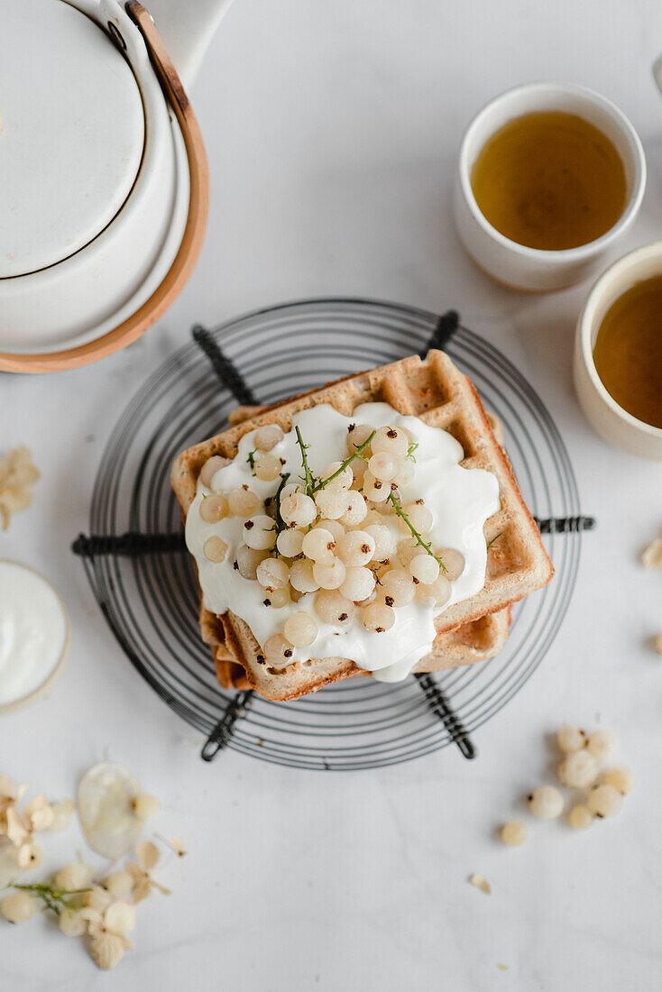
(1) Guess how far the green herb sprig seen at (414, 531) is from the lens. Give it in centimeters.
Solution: 37cm
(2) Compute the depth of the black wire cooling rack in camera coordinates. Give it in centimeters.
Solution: 48cm
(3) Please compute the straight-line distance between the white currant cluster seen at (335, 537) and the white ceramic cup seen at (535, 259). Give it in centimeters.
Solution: 13cm
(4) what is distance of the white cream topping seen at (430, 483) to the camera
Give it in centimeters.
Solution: 39cm
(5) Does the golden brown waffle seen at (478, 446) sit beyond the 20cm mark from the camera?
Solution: yes
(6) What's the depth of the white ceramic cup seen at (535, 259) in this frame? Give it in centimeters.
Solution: 43cm
